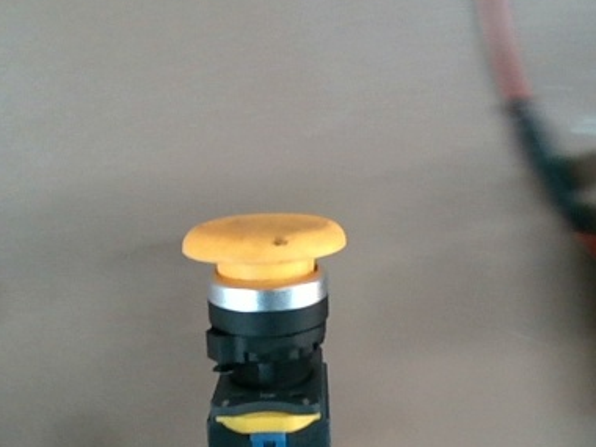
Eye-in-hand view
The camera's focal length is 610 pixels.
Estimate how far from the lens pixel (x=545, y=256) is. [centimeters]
24.6
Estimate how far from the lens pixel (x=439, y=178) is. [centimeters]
24.0
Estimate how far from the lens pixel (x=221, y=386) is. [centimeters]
12.7
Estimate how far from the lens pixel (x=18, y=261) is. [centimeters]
25.0
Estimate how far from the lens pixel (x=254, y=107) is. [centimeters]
23.6
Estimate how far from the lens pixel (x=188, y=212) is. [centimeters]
24.5
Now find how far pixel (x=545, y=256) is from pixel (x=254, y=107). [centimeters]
13.2
